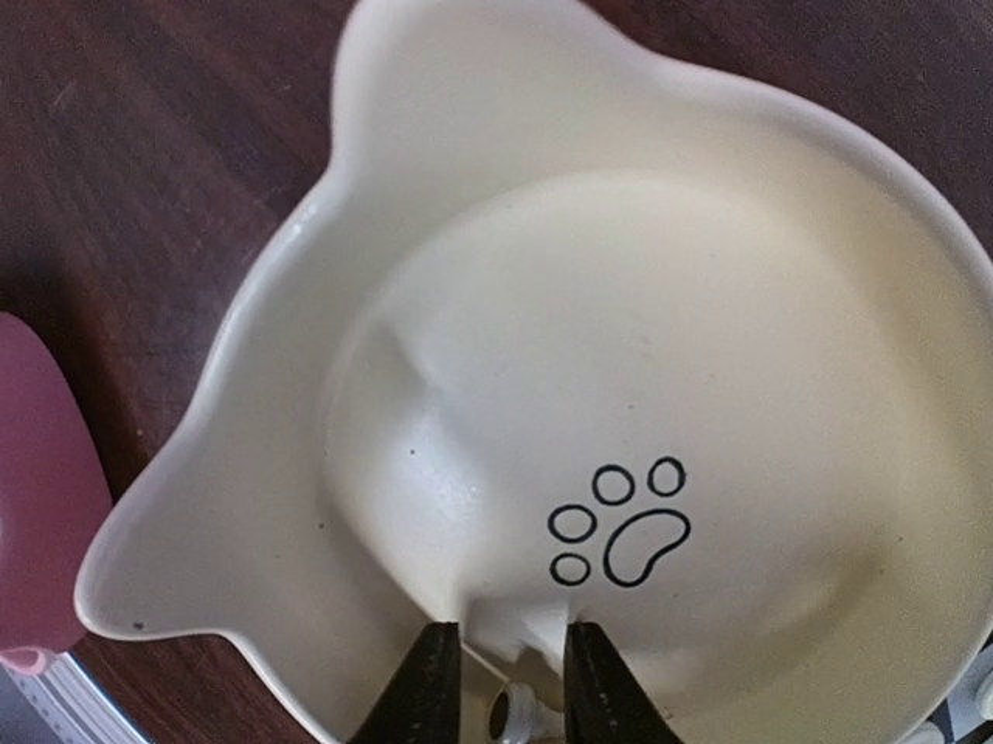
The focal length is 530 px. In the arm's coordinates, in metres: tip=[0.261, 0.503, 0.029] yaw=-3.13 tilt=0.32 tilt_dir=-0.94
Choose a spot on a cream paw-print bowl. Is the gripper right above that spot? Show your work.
Cream paw-print bowl: at (612, 340)
Spot straight below the gripper: (518, 632)
Error right in the image ~ 0.017 m
Error up in the image ~ 0.059 m
Image right, in the arm's axes = (cos(yaw), sin(yaw)) = (cos(-3.13), sin(-3.13)) = (-1.000, -0.012)
Image up, in the arm's axes = (-sin(yaw), cos(yaw)) = (0.012, -1.000)
Move = error right * image right + error up * image up = 0.017 * (-1.000, -0.012) + 0.059 * (0.012, -1.000) = (-0.016, -0.059) m
New position = tip + move = (0.261, 0.503) + (-0.016, -0.059) = (0.245, 0.444) m
Length of the move = sqrt((-0.016)**2 + (-0.059)**2) = 0.061 m
Lined up (within 0.02 m)? 0.061 >= 0.02, so no
